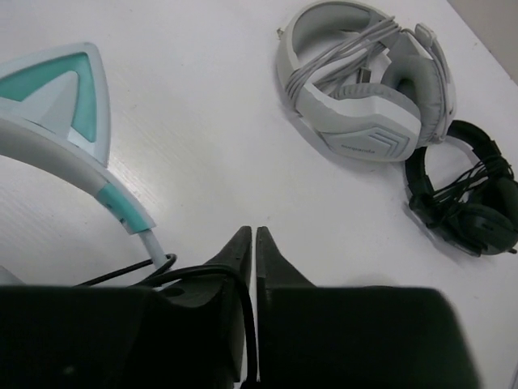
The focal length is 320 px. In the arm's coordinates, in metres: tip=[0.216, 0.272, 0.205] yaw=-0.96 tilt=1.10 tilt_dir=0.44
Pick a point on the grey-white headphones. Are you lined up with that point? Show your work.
Grey-white headphones: at (366, 121)
Going straight down, the gripper lands at: (202, 246)
Error right in the picture ~ 0.151 m
Error up in the picture ~ 0.126 m
Picture right, in the arm's axes = (cos(yaw), sin(yaw)) = (cos(-0.96), sin(-0.96)) = (0.574, -0.819)
Picture up, in the arm's axes = (-sin(yaw), cos(yaw)) = (0.819, 0.574)
Move = error right * picture right + error up * picture up = 0.151 * (0.574, -0.819) + 0.126 * (0.819, 0.574) = (0.190, -0.051) m
New position = tip + move = (0.216, 0.272) + (0.190, -0.051) = (0.406, 0.221) m
Distance to move = sqrt(0.190**2 + (-0.051)**2) = 0.197 m
Lined up (within 0.02 m)? 0.197 >= 0.02, so no
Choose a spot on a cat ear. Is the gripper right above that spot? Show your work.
Cat ear: at (54, 88)
Going straight down, the gripper lands at: (202, 246)
Error right in the picture ~ -0.083 m
Error up in the picture ~ 0.050 m
Picture right, in the arm's axes = (cos(yaw), sin(yaw)) = (cos(-0.96), sin(-0.96)) = (0.574, -0.819)
Picture up, in the arm's axes = (-sin(yaw), cos(yaw)) = (0.819, 0.574)
Move = error right * picture right + error up * picture up = -0.083 * (0.574, -0.819) + 0.050 * (0.819, 0.574) = (-0.007, 0.097) m
New position = tip + move = (0.216, 0.272) + (-0.007, 0.097) = (0.209, 0.369) m
Distance to move = sqrt((-0.007)**2 + 0.097**2) = 0.097 m
Lined up (within 0.02 m)? 0.097 >= 0.02, so no
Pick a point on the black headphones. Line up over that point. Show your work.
Black headphones: at (479, 224)
Going straight down, the gripper lands at: (202, 246)
Error right in the picture ~ 0.327 m
Error up in the picture ~ 0.028 m
Picture right, in the arm's axes = (cos(yaw), sin(yaw)) = (cos(-0.96), sin(-0.96)) = (0.574, -0.819)
Picture up, in the arm's axes = (-sin(yaw), cos(yaw)) = (0.819, 0.574)
Move = error right * picture right + error up * picture up = 0.327 * (0.574, -0.819) + 0.028 * (0.819, 0.574) = (0.211, -0.252) m
New position = tip + move = (0.216, 0.272) + (0.211, -0.252) = (0.427, 0.020) m
Distance to move = sqrt(0.211**2 + (-0.252)**2) = 0.329 m
Already lined up (within 0.02 m)? 0.329 >= 0.02, so no
